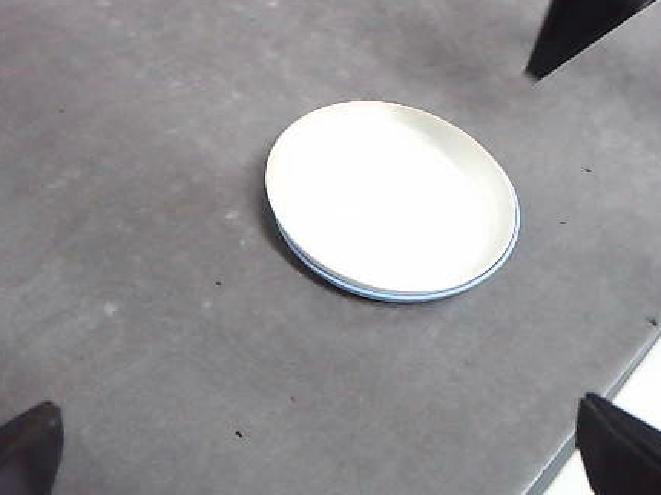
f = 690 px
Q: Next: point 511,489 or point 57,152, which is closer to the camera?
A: point 511,489
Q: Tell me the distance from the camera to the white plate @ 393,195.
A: 579 millimeters
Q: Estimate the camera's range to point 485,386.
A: 487 millimeters
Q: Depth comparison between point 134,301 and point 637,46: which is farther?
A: point 637,46
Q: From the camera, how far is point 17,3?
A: 719 millimeters
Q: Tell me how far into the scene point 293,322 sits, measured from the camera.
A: 507 millimeters
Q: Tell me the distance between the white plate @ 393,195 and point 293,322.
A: 145 millimeters
